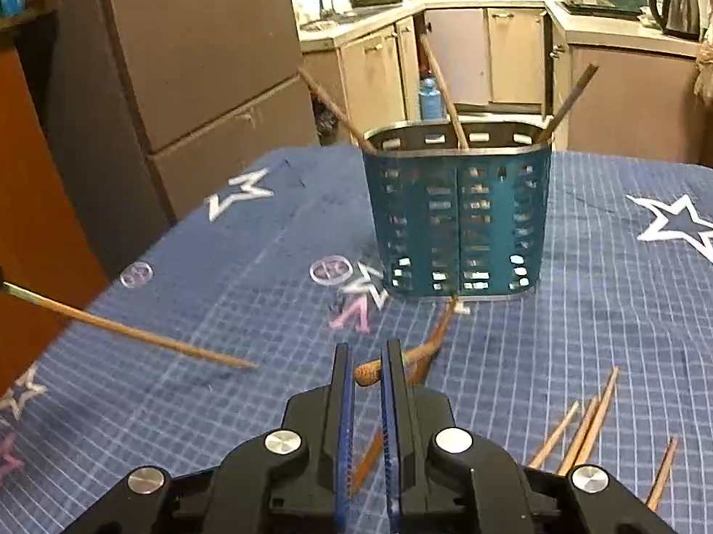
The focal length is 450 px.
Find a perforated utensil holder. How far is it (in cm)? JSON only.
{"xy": [461, 222], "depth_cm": 34.4}
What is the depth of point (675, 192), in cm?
47.6
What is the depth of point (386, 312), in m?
0.385
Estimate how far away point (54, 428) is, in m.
0.300
